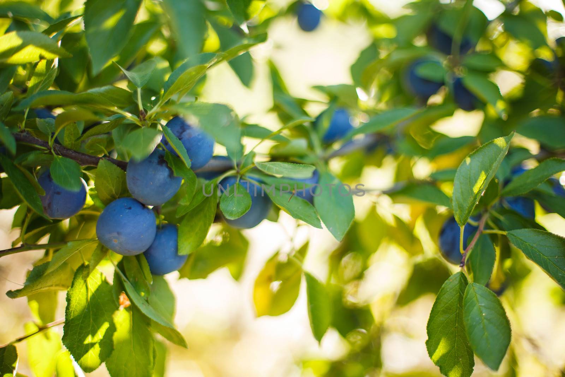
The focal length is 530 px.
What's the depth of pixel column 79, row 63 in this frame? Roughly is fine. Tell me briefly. Approximately 12 inches.
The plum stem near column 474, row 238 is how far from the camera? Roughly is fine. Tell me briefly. Close to 11 inches.
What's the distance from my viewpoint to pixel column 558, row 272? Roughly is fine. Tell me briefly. 10 inches or so.
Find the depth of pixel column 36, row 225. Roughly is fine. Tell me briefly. Maybe 11 inches.
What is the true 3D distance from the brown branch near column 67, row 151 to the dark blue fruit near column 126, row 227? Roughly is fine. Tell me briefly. I get 2 inches.
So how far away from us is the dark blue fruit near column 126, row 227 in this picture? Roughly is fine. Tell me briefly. The depth is 10 inches.
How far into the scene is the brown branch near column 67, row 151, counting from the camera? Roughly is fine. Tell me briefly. Around 10 inches.
